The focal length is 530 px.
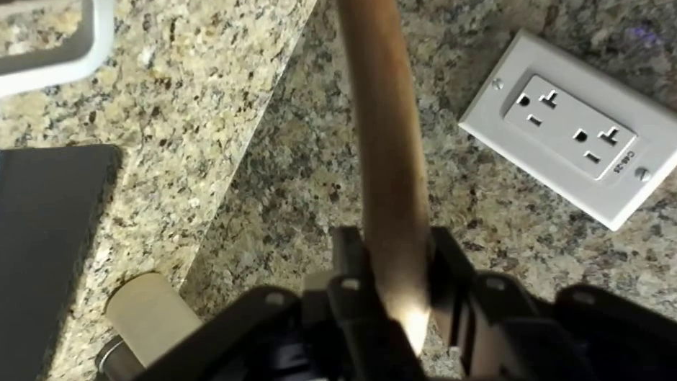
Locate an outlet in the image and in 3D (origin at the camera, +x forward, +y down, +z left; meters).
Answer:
(585, 127), at (0.316, -0.036, -0.141)

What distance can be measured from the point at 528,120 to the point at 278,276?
243mm

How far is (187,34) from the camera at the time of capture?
33.6 cm

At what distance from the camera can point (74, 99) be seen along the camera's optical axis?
11.87 inches

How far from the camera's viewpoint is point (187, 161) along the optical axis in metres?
0.42

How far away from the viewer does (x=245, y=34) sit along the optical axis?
0.38 meters

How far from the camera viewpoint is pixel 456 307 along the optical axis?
5.47 inches

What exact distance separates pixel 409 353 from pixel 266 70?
1.158ft

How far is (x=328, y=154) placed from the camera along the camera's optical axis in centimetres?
42.1

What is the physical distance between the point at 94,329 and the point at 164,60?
0.27 metres

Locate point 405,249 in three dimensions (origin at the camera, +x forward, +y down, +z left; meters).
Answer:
(0.152, 0.017, -0.019)

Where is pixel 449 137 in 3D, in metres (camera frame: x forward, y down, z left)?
(0.367, -0.036, -0.075)

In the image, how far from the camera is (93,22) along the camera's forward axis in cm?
16.6

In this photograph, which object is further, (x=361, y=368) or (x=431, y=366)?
(x=431, y=366)

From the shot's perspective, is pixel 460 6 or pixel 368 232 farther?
pixel 460 6

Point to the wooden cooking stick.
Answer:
[380,94]

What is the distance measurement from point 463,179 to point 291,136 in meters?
0.15

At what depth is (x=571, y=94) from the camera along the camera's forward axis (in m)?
0.32

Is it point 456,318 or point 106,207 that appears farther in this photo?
point 106,207
